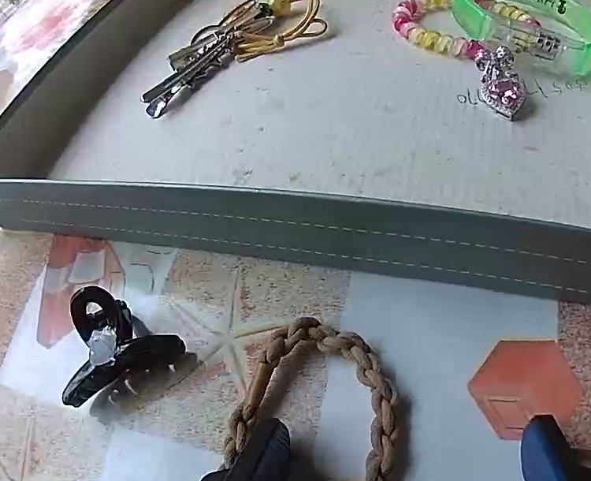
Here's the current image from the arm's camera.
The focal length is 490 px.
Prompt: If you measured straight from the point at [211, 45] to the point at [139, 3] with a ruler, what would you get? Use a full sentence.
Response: As the crow flies, the point at [211, 45] to the point at [139, 3] is 9.0 cm.

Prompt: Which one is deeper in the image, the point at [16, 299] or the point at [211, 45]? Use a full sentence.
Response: Measured from the camera, the farther of the point at [211, 45] and the point at [16, 299] is the point at [211, 45].

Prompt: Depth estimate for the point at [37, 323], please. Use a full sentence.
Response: The depth at the point at [37, 323] is 16.8 cm.

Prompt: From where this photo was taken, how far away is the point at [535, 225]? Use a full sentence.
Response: The distance from the camera to the point at [535, 225] is 10.6 cm.

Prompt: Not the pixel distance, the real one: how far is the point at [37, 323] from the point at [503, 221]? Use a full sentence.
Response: The straight-line distance between the point at [37, 323] and the point at [503, 221] is 16.6 cm.

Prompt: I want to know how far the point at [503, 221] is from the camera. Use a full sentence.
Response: The depth of the point at [503, 221] is 10.9 cm.

